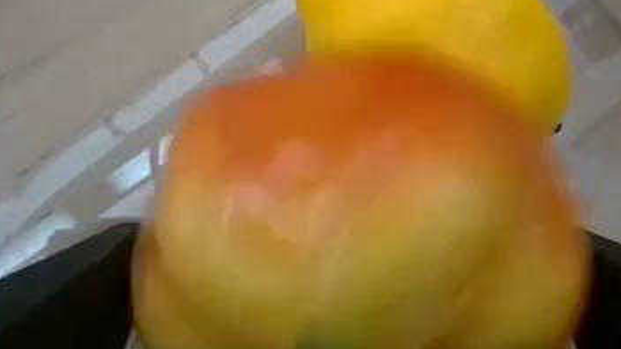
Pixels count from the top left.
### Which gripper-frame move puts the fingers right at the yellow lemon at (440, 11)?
0.8 inches to the right, 1.6 inches up, 1.1 inches forward

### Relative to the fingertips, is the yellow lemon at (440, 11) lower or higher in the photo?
higher

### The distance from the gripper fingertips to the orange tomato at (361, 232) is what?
1.3 inches

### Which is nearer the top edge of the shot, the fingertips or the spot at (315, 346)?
the fingertips

